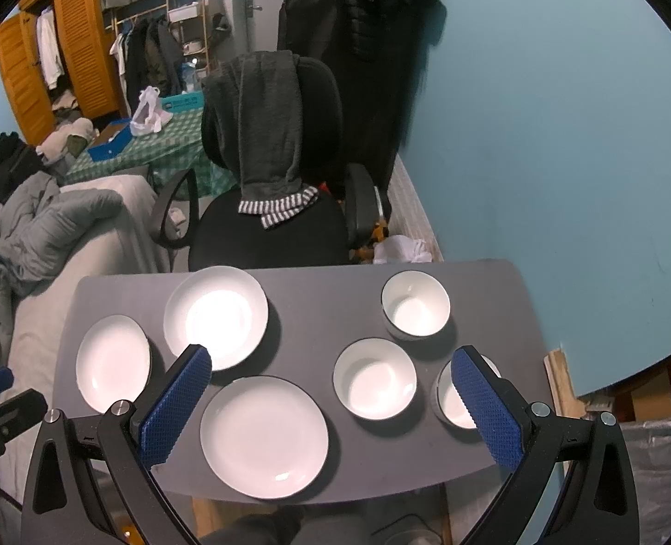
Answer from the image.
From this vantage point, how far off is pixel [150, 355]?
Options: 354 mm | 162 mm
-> 354 mm
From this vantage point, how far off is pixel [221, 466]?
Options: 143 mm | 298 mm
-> 298 mm
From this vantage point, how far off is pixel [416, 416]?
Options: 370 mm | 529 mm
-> 370 mm
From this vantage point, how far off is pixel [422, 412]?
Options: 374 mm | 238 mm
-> 374 mm
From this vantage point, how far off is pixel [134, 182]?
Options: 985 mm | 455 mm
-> 985 mm
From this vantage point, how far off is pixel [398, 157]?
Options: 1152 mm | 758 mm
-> 1152 mm
